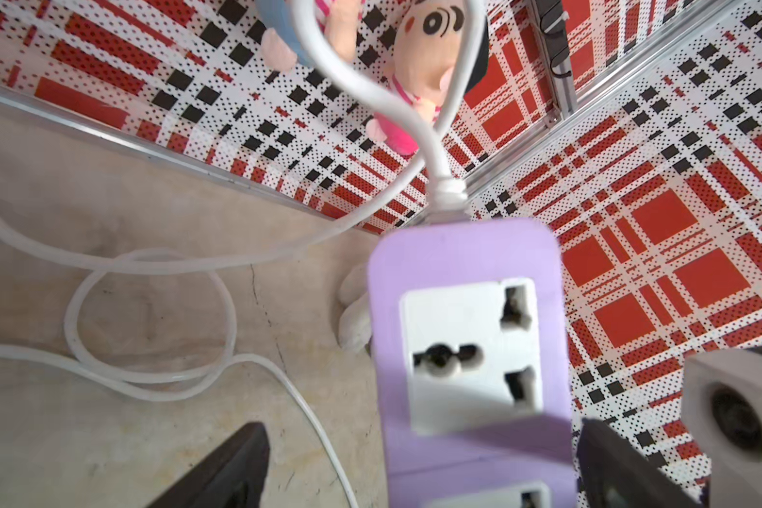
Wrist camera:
Query: left or right of the jaws: the purple power strip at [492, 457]
Answer in a sentence.
Result: To center on the purple power strip, the arm must translate right.
